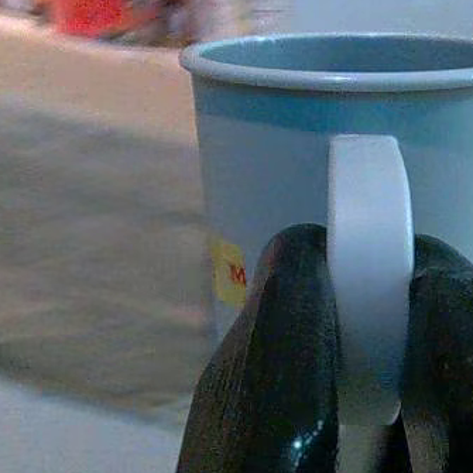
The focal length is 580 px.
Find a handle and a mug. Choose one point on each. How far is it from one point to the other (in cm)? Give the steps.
Handle: at (372, 225), depth ≈ 7.9 cm
Mug: at (377, 137), depth ≈ 10.4 cm
Difference across the image ≈ 1.6 cm
Depth difference = 10.4 − 7.9 = 2.5 cm
Total distance = √(difference across the image² + depth difference²) = √(1.6² + 2.5²) = 3.0 cm
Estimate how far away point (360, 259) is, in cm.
7.7
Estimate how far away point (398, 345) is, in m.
0.08
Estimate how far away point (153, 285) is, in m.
0.34
